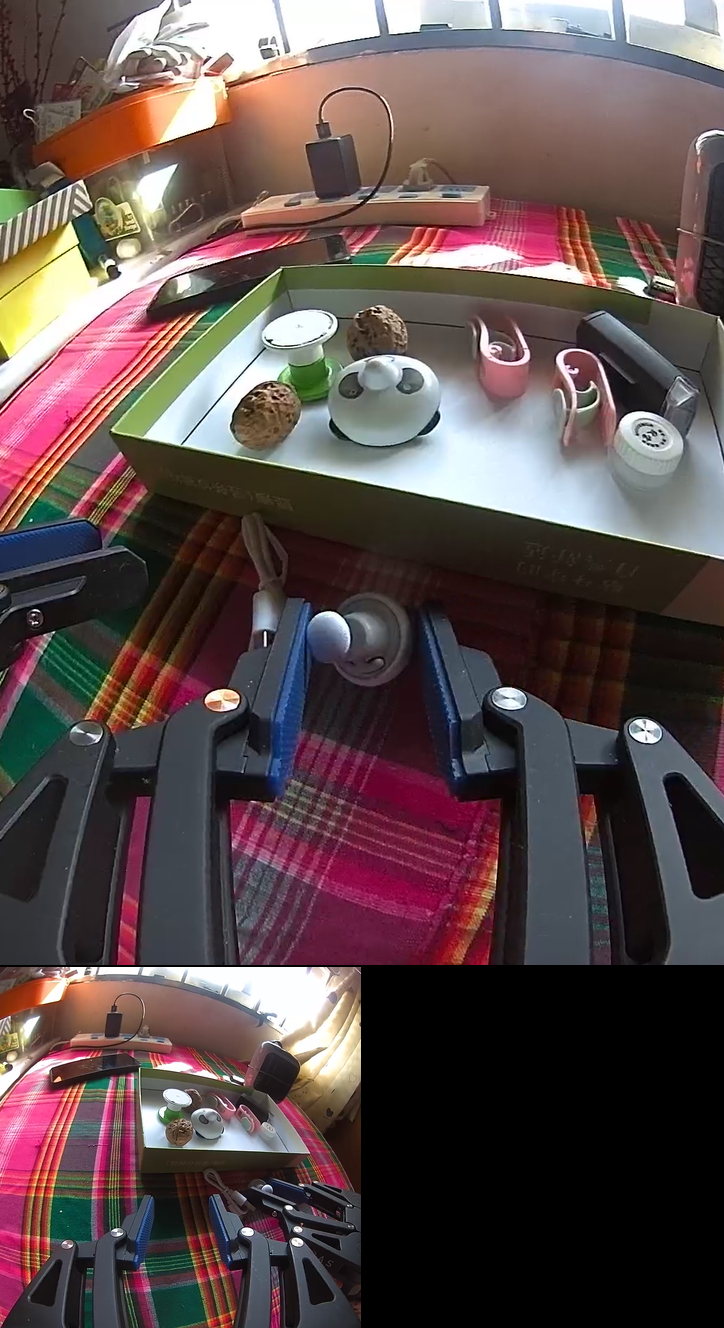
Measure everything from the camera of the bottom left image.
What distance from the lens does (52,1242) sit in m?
0.088

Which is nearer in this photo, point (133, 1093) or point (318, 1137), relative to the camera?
point (133, 1093)

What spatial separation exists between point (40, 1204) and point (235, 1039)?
67.7 cm

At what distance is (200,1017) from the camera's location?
1.452 ft

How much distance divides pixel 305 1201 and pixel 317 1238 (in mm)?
65

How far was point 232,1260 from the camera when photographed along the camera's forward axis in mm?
62

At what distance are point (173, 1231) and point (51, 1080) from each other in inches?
10.32

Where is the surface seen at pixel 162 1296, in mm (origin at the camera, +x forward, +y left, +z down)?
(88, 13, 107)

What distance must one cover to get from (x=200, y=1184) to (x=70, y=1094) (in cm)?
20.9

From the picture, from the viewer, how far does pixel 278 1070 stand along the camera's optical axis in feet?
0.977

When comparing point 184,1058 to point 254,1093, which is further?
point 184,1058

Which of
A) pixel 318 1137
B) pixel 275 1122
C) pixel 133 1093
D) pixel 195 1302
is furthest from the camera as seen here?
pixel 318 1137

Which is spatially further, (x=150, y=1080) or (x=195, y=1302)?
(x=150, y=1080)

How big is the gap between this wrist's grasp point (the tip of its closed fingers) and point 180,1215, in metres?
0.018

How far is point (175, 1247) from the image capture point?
118 mm

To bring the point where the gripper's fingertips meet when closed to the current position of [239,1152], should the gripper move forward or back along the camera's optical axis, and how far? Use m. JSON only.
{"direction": "forward", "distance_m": 0.026}

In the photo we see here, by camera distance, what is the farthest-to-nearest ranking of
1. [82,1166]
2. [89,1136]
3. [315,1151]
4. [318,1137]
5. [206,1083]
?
[318,1137] → [315,1151] → [206,1083] → [89,1136] → [82,1166]

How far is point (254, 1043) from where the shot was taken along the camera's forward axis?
519mm

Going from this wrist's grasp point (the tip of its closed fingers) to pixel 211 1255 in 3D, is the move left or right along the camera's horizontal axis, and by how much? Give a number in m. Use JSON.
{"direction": "right", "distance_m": 0.026}

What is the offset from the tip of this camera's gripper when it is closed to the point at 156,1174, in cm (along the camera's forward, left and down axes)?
(2.8, 2.2, -1.6)

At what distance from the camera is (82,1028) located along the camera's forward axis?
1.273 ft

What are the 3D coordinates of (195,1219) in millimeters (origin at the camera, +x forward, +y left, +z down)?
(138, -13, 62)

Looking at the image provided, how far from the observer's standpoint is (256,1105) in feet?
0.846

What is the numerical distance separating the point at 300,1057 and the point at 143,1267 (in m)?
0.720

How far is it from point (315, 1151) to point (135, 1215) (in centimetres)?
39.1

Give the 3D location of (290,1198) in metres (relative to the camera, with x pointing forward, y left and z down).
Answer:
(0.144, -0.113, 0.050)

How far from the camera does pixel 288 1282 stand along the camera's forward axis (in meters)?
0.045
